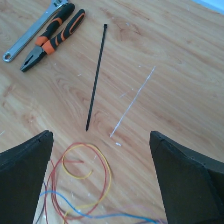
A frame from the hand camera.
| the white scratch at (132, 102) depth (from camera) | 348 mm |
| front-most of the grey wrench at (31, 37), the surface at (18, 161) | the surface at (18, 161) |
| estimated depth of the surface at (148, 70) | 367 mm |
